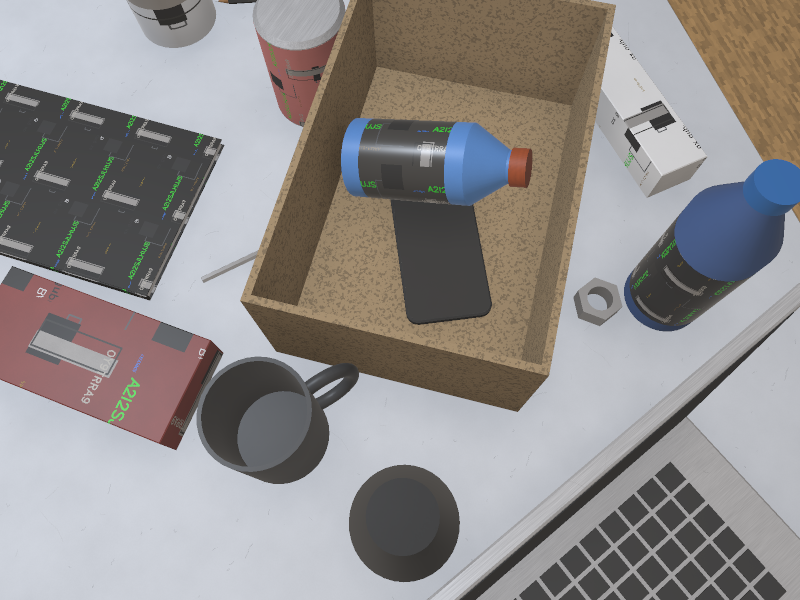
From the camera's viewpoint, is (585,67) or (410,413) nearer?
(410,413)

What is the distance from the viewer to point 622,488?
0.471 meters

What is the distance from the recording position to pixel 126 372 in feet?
1.578

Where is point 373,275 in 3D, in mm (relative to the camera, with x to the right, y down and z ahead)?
(-22, -21, 543)

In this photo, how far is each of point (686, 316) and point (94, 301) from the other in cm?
45.8

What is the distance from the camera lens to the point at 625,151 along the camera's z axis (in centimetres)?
56.9

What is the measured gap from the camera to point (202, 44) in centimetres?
63.4

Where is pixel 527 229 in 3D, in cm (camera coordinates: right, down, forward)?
(11.1, -6.1, 55.6)

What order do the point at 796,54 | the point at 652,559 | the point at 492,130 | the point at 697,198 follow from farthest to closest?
the point at 796,54 → the point at 492,130 → the point at 652,559 → the point at 697,198

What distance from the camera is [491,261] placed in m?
0.546

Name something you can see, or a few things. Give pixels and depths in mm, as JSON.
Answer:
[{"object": "box", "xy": [644, 124], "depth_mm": 550}]

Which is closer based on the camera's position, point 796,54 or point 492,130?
point 492,130

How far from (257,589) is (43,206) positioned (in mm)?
372

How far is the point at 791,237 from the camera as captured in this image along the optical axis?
553 mm

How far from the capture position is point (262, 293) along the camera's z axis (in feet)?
1.428

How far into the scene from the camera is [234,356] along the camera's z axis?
1.714 feet

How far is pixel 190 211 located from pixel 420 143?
0.721 feet

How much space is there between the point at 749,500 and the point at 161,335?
454 millimetres
